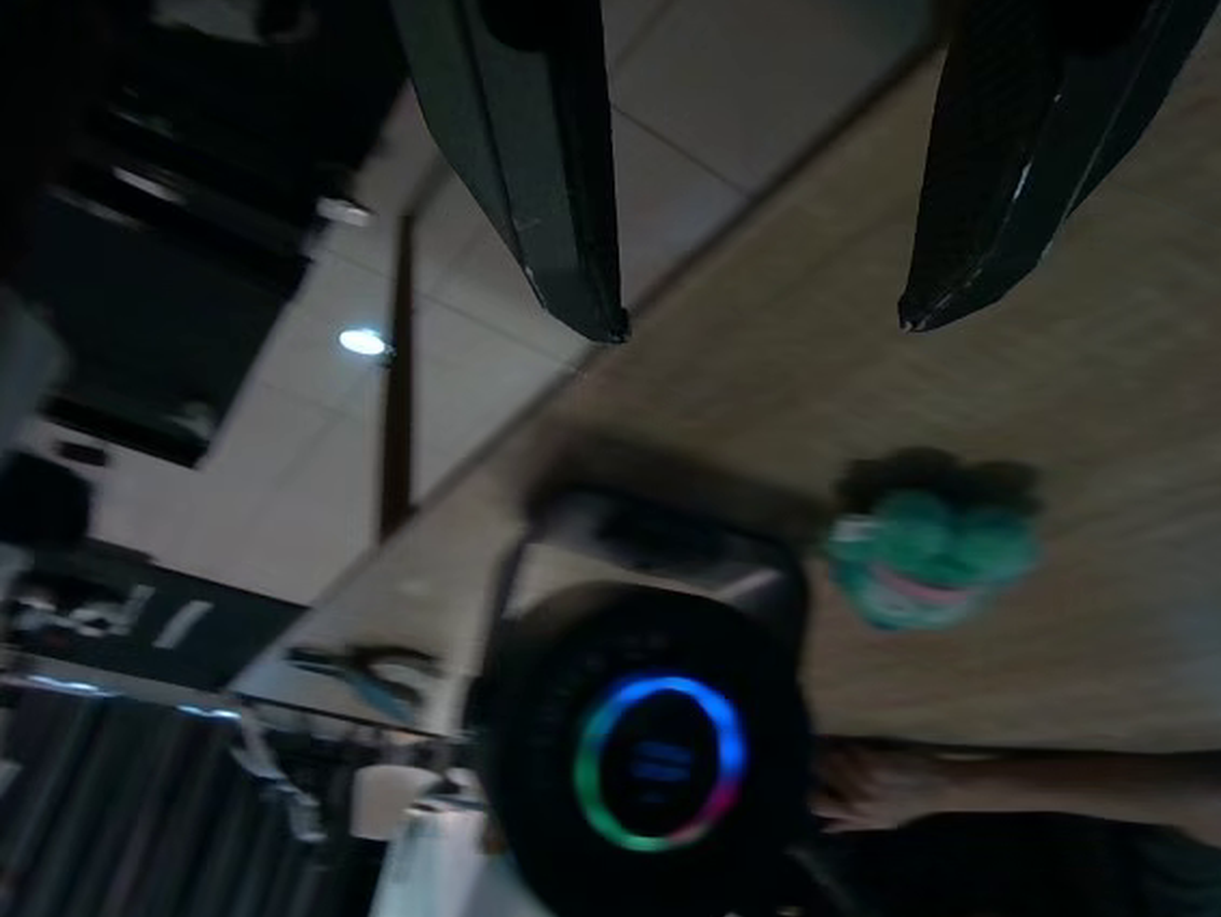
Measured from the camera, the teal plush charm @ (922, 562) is 0.305 m away.
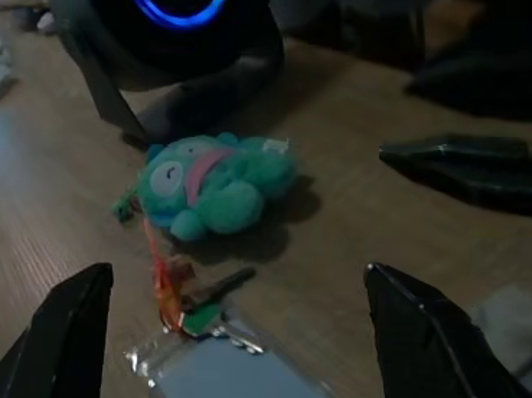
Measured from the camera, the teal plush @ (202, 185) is 0.357 m away.
